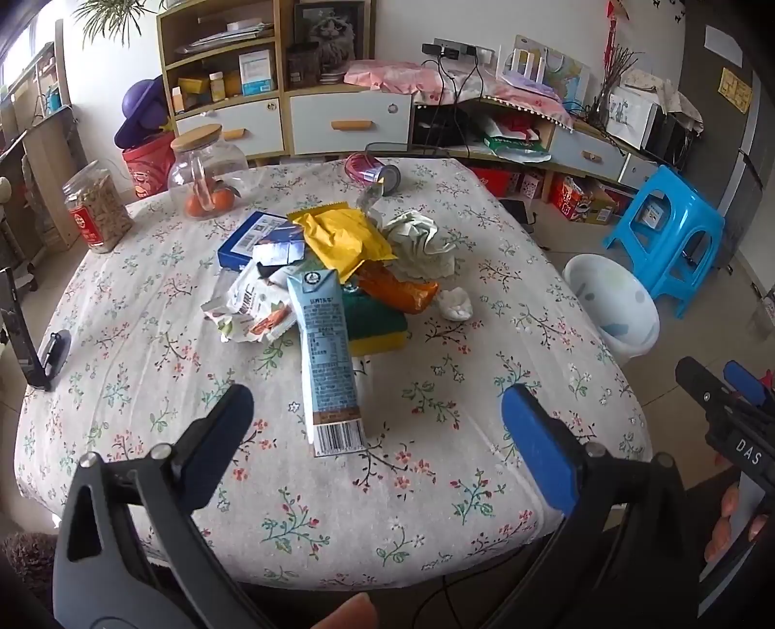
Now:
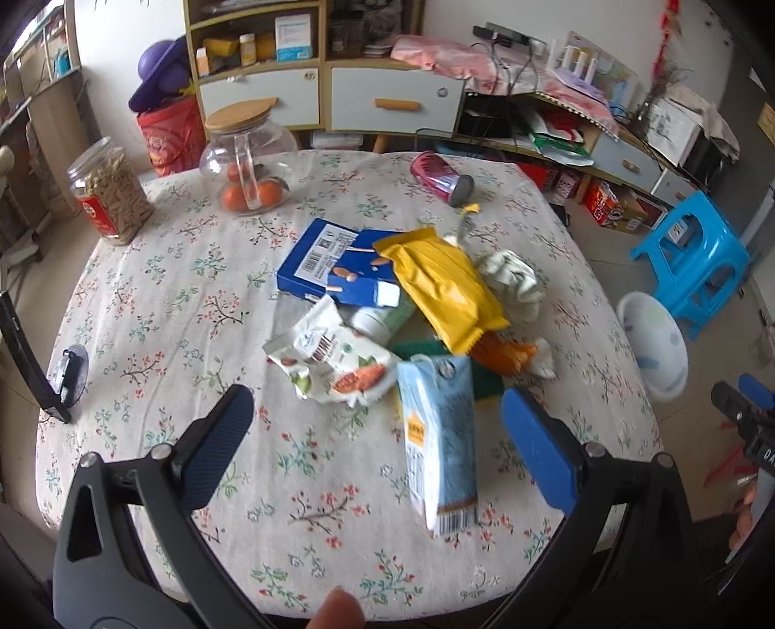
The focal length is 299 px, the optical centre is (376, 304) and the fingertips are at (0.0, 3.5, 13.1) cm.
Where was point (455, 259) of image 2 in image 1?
[352, 216]
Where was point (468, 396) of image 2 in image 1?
[335, 302]
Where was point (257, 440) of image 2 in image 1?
[187, 381]
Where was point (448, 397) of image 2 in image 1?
[312, 299]
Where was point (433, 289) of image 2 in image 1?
[328, 238]
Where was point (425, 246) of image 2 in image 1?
[331, 212]
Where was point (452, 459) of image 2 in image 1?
[320, 359]
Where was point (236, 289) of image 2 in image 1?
[189, 271]
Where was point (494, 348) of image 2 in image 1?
[392, 286]
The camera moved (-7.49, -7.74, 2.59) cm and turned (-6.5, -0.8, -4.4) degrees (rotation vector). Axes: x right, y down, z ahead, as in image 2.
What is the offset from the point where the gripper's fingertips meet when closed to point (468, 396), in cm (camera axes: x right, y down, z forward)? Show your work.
Match in image 1: (335, 302)
Lens distortion: small
With the camera's turn undone = (335, 302) rotated by (6.5, 0.8, 4.4) degrees = (341, 265)
Parallax in y = 265 - 396 = -131 px
Pixels from centre = 265 - 304 = -39 px
Depth = (focal length × move down - pixels from centre × move ahead) / parallax = (299 × (-7.74) - (-39) × 2.59) / (-131) = (-2314.26 - (-101.01)) / (-131) = -2213.25 / (-131) = 16.9 cm
Right of the camera ≈ 5.6 cm
Down from the camera ≈ 5.6 cm
Offset = (right, down, depth) - fingertips = (5.6, 5.6, 16.9) - (0.0, 3.5, 13.1) = (5.6, 2.1, 3.8) cm
Between the fingers? no
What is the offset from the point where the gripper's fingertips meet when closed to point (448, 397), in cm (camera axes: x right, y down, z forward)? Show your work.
Match in image 1: (312, 299)
Lens distortion: small
With the camera's turn undone = (312, 299) rotated by (6.5, 0.8, 4.4) degrees = (318, 260)
Parallax in y = 260 - 397 = -137 px
Pixels from centre = 260 - 304 = -44 px
Depth = (focal length × move down - pixels from centre × move ahead) / parallax = (299 × (-7.74) - (-44) × 2.59) / (-137) = (-2314.26 - (-113.96)) / (-137) = -2200.3 / (-137) = 16.1 cm
Right of the camera ≈ 4.1 cm
Down from the camera ≈ 5.3 cm
Offset = (right, down, depth) - fingertips = (4.1, 5.3, 16.1) - (0.0, 3.5, 13.1) = (4.1, 1.8, 3.0) cm
Between the fingers? no
